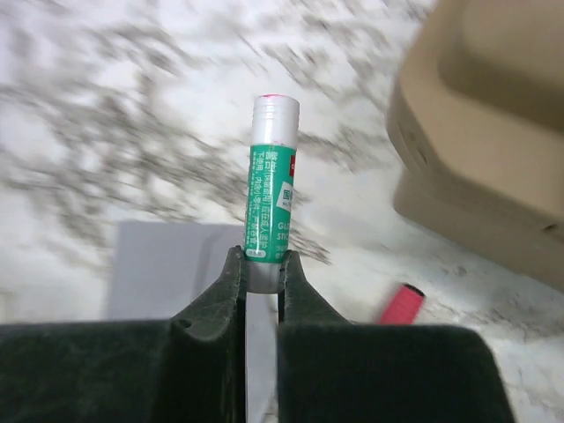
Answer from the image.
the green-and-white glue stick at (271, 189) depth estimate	5.2 inches
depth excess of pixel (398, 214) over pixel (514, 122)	7.4 inches
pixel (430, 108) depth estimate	4.2 inches
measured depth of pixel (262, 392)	10.7 inches
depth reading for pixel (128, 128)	13.7 inches
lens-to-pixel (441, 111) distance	4.2 inches
